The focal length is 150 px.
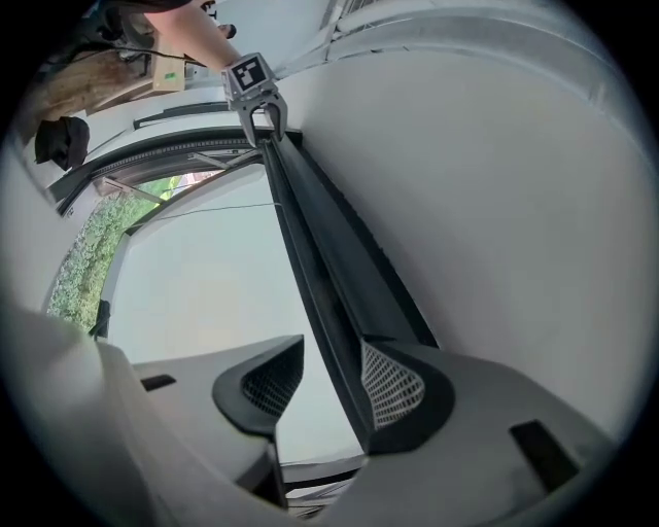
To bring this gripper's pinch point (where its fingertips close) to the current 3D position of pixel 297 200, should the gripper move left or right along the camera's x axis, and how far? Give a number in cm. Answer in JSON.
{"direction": "left", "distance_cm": 4.8}

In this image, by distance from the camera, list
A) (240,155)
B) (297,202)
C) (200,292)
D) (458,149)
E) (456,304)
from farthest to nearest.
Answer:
(240,155) → (200,292) → (297,202) → (456,304) → (458,149)

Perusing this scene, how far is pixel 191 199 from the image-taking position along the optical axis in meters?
0.449

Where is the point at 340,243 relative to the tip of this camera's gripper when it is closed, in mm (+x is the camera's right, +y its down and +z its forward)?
(18, -71, 65)

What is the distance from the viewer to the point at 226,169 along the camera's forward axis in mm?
459

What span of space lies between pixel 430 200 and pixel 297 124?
70.5cm

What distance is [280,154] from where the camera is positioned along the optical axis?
343 millimetres

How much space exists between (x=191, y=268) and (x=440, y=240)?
52.0 cm

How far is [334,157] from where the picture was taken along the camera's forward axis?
0.350m

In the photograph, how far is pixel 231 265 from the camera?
1.059 feet

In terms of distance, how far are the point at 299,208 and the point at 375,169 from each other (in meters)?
0.148

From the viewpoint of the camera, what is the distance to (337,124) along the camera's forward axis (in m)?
0.307

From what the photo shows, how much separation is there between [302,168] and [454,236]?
28.5 cm

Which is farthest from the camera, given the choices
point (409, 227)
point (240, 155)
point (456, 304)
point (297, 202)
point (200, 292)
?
point (240, 155)

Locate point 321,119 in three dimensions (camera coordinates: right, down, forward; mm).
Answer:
(-25, -408, 365)

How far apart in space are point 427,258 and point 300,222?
18.7 cm

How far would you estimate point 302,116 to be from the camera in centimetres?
48.7

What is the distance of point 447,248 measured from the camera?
16.2 centimetres

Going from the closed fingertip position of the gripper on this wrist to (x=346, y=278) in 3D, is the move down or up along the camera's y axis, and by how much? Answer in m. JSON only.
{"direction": "up", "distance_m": 0.034}

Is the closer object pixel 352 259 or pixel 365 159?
pixel 352 259

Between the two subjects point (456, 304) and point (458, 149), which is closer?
point (458, 149)

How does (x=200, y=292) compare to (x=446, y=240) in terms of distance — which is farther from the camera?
(x=200, y=292)

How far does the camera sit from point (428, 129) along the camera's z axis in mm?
142

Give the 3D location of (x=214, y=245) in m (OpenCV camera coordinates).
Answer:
(-0.302, -0.036, 0.351)

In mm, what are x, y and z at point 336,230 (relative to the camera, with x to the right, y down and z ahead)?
(7, -35, 186)

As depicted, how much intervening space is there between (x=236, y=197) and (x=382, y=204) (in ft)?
1.486

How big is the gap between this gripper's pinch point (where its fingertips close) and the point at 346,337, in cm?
4.8
